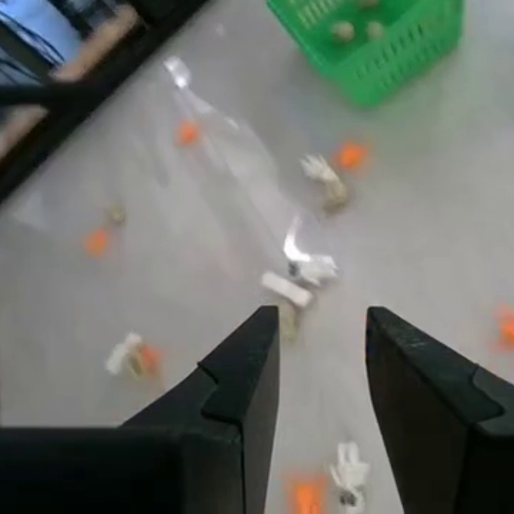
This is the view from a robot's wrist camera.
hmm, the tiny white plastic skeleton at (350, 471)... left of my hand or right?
right
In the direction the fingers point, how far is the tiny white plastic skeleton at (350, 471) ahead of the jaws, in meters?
0.092 meters
